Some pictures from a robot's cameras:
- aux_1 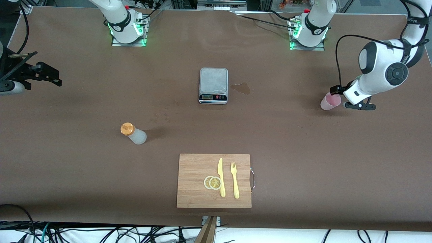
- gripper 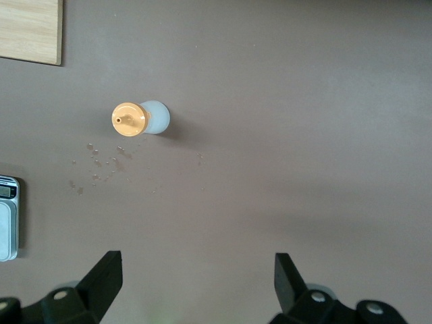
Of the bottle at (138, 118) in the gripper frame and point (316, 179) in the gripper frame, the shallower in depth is the bottle at (138, 118) in the gripper frame.
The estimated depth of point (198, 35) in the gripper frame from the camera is five hundred thirty-four millimetres.
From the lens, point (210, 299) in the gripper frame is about six hundred forty-six millimetres away.
